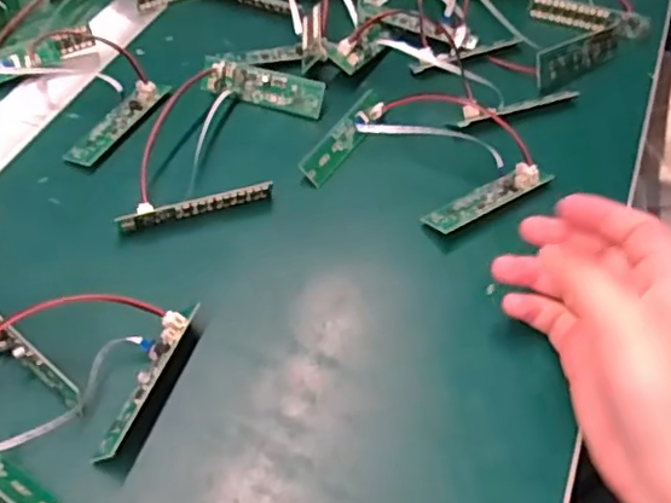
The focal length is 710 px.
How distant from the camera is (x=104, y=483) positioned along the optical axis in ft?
1.004

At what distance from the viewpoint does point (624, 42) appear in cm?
51.5

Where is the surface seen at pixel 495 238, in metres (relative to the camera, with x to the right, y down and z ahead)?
(0.089, -0.007, 0.396)

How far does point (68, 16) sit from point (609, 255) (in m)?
0.443

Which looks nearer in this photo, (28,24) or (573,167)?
(573,167)

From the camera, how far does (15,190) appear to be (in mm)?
414

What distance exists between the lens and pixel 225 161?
43.7 cm

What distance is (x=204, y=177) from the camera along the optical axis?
0.425 meters

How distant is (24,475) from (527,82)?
382 mm

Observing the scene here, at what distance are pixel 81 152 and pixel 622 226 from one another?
0.308 metres

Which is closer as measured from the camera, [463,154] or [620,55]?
[463,154]

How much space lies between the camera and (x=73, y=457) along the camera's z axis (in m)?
0.313

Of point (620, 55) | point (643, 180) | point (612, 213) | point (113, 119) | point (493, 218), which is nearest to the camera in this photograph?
point (612, 213)

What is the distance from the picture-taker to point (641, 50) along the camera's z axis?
0.513 metres

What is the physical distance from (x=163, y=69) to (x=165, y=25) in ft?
0.195

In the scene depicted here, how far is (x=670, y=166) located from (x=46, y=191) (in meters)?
0.523

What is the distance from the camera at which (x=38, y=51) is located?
1.573ft

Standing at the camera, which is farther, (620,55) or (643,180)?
(643,180)

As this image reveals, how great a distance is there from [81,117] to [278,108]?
0.418 ft

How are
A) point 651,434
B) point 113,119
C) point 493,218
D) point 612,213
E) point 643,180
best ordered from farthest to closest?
1. point 643,180
2. point 113,119
3. point 493,218
4. point 612,213
5. point 651,434

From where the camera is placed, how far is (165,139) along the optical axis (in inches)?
17.81

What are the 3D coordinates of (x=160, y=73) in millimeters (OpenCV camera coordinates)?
(-121, -123, 484)

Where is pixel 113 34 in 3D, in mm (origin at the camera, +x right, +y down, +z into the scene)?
(-174, -170, 549)
